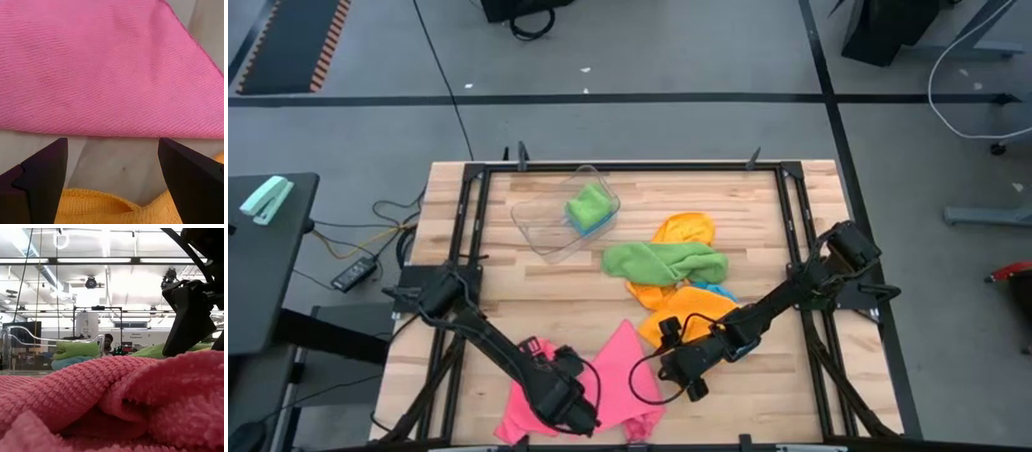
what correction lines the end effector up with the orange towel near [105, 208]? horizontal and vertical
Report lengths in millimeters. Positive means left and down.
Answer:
[5, 42]
